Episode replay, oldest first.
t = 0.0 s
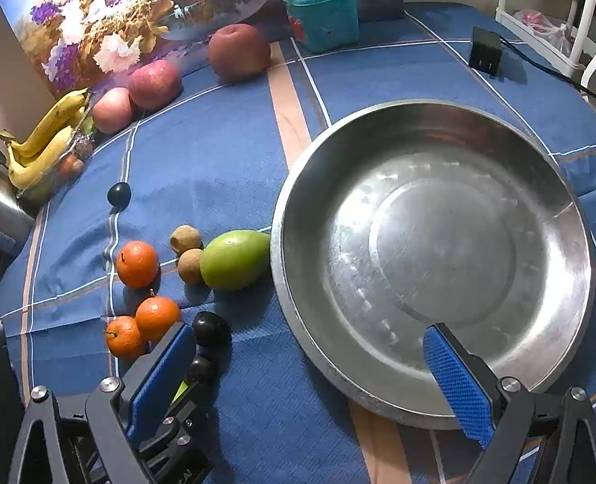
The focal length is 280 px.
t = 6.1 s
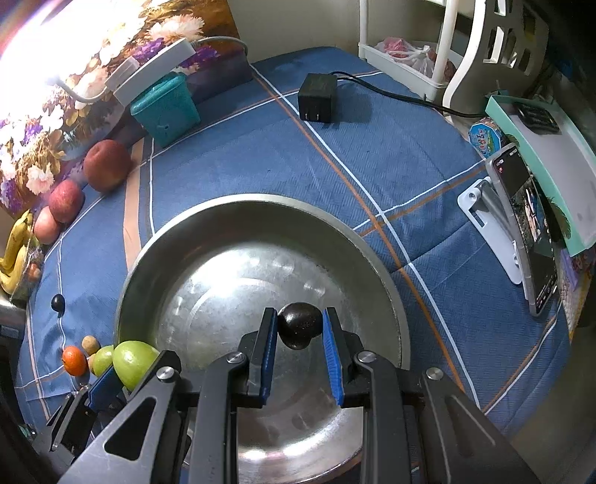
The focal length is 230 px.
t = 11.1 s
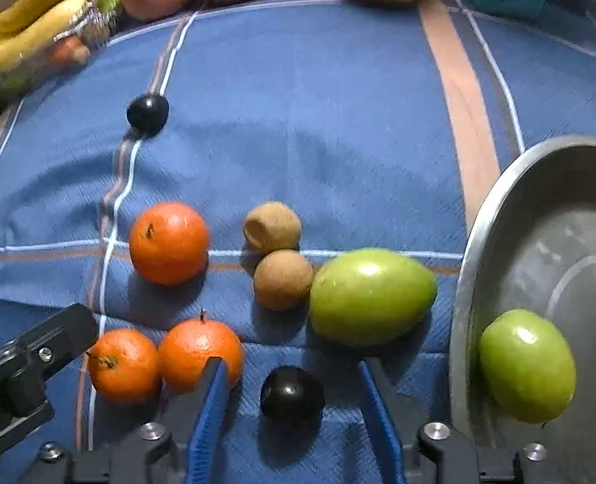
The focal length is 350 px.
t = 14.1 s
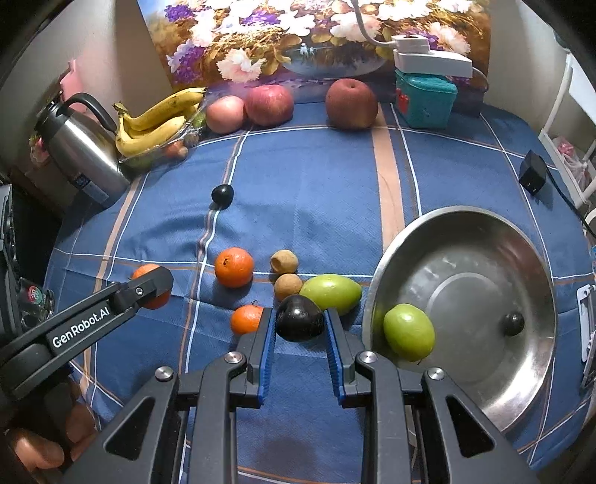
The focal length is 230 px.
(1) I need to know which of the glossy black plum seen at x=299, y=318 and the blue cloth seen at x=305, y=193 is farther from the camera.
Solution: blue cloth
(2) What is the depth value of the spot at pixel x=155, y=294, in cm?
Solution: 13.4
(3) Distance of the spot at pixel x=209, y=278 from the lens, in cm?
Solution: 23.7
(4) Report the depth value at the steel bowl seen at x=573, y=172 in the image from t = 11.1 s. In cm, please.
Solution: 14.4
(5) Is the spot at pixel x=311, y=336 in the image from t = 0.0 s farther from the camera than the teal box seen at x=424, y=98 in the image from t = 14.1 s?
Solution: no
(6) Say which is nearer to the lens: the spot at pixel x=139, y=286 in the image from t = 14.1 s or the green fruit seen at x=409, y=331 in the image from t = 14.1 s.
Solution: spot at pixel x=139, y=286 in the image from t = 14.1 s
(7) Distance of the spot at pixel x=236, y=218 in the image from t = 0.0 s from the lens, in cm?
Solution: 22.4
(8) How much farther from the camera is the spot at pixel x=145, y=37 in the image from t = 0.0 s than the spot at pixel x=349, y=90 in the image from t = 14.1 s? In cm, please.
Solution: 5.0
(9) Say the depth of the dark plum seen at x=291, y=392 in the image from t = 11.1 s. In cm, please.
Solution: 12.5
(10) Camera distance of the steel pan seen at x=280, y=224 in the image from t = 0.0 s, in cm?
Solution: 17.8
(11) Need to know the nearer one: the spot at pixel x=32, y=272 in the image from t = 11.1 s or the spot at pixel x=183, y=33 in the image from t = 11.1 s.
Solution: spot at pixel x=32, y=272 in the image from t = 11.1 s
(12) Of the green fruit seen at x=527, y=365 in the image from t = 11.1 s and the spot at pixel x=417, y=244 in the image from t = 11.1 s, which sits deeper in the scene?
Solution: spot at pixel x=417, y=244 in the image from t = 11.1 s
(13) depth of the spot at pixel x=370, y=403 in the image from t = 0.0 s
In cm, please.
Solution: 12.5
